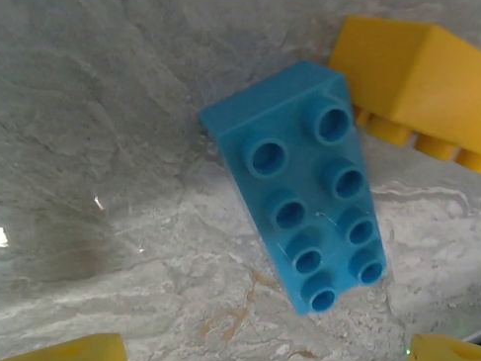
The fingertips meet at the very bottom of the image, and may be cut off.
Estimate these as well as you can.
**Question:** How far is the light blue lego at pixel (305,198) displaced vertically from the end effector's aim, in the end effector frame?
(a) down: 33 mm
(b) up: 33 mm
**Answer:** (b) up: 33 mm

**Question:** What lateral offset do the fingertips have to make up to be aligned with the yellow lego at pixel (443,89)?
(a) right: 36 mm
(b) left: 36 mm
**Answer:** (a) right: 36 mm

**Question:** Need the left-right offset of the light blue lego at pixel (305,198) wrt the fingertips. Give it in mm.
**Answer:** right: 10 mm

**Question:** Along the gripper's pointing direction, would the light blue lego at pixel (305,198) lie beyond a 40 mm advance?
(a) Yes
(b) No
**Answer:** (b) No

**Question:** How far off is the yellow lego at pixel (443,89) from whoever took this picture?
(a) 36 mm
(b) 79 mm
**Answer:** (b) 79 mm

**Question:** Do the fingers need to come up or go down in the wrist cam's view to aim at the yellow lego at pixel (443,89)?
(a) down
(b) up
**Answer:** (b) up

